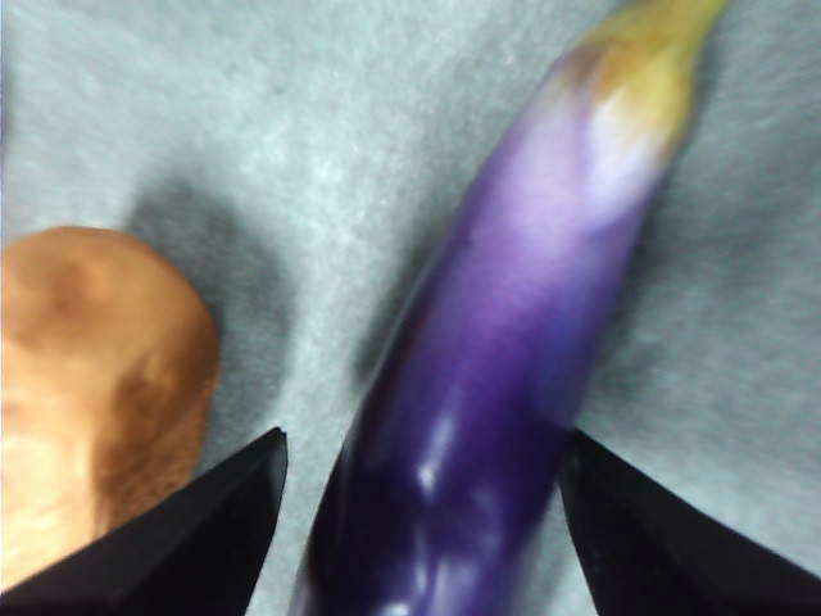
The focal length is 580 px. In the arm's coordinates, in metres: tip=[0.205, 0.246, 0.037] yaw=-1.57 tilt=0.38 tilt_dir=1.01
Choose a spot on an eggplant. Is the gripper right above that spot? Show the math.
Eggplant: pixel (500, 372)
Going straight down, the gripper lands at: (425, 445)
Offset right in the image: about 0.019 m
Offset up in the image: about 0.025 m
Image right, in the arm's axes = (cos(yaw), sin(yaw)) = (cos(-1.57), sin(-1.57)) = (0.001, -1.000)
Image up, in the arm's axes = (-sin(yaw), cos(yaw)) = (1.000, 0.001)
Move = offset right * image right + offset up * image up = 0.019 * (0.001, -1.000) + 0.025 * (1.000, 0.001) = (0.025, -0.019) m
New position = tip + move = (0.205, 0.246) + (0.025, -0.019) = (0.230, 0.227) m
Distance to move = sqrt(0.025^2 + (-0.019)^2) = 0.031 m
Lined up (within 0.02 m)? 0.031 >= 0.02, so no
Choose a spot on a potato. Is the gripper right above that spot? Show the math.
Potato: pixel (96, 386)
Going straight down, the gripper lands at: (425, 445)
Offset right in the image: about -0.053 m
Offset up in the image: about 0.017 m
Image right, in the arm's axes = (cos(yaw), sin(yaw)) = (cos(-1.57), sin(-1.57)) = (0.001, -1.000)
Image up, in the arm's axes = (-sin(yaw), cos(yaw)) = (1.000, 0.001)
Move = offset right * image right + offset up * image up = -0.053 * (0.001, -1.000) + 0.017 * (1.000, 0.001) = (0.017, 0.053) m
New position = tip + move = (0.205, 0.246) + (0.017, 0.053) = (0.222, 0.299) m
Distance to move = sqrt(0.017^2 + 0.053^2) = 0.056 m
Lined up (within 0.02 m)? 0.056 >= 0.02, so no
